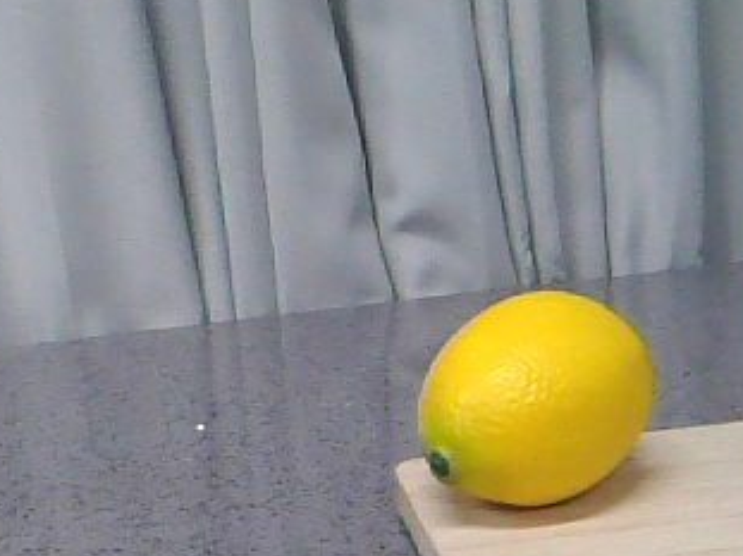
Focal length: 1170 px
Before I pick it up, is the lemon at [538, 399] wider than 10 cm? Answer yes or no. no
What is the depth value of the lemon at [538, 399]? about 35.8 cm
